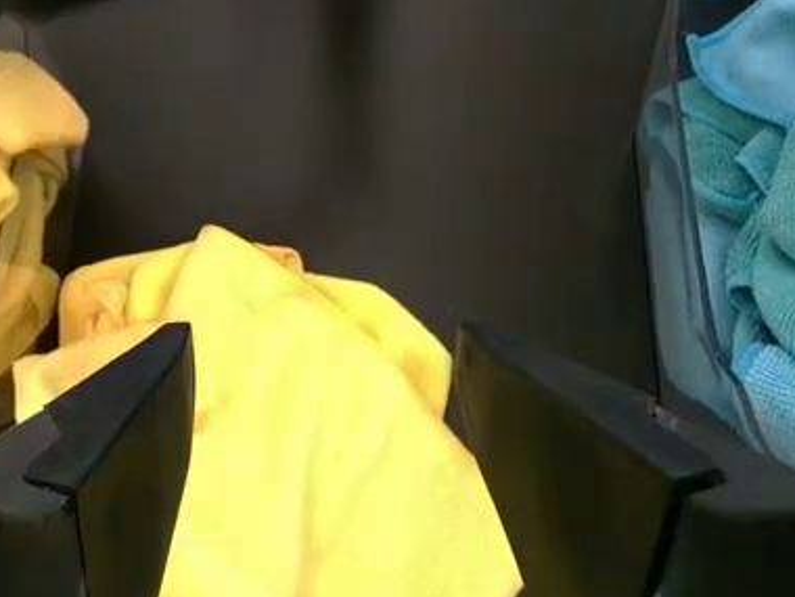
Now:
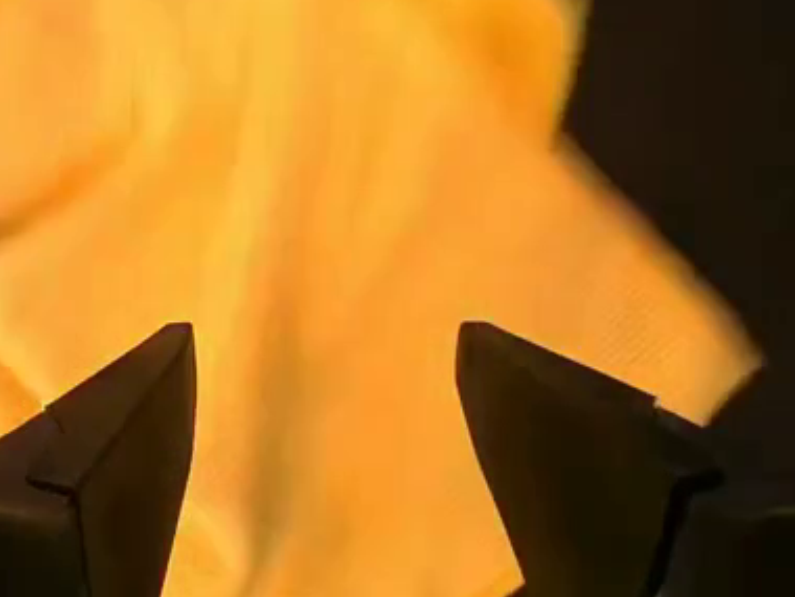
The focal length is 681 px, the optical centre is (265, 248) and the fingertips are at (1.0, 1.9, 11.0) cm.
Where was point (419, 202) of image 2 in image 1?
[376, 452]
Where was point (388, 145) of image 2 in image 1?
[360, 421]
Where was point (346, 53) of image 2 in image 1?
[340, 368]
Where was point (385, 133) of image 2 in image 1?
[360, 414]
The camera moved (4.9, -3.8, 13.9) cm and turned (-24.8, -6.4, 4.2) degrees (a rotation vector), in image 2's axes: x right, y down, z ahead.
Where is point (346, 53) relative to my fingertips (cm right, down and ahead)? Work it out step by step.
Match in image 1: (340, 368)
Lens distortion: small
With the camera's turn undone = (340, 368) rotated by (24.8, 6.4, -4.2) degrees = (420, 58)
Shift in x = 420 − 346 = 74 px
Pixels from centre = 420 − 265 = 155 px
Depth = (focal length × move right − pixels from centre × move ahead) ÷ shift = (681 × 4.9 − 155 × 13.9) ÷ 74 = (3336.9 − 2154.5) ÷ 74 = 1182.4 ÷ 74 = 16.0 cm
Right of the camera = (x − centre x) × depth ÷ focal length = (346 − 265) × 16.0 ÷ 681 = 1.9 cm
Down from the camera = (y − centre y) × depth ÷ focal length = (53 − 248) × 16.0 ÷ 681 = -4.6 cm
Offset = (right, down, depth) − fingertips = (1.9, -4.6, 16.0) − (1.0, 1.9, 11.0) = (0.9, -6.5, 5.0) cm
If I closed now, would that point be between the fingertips? no
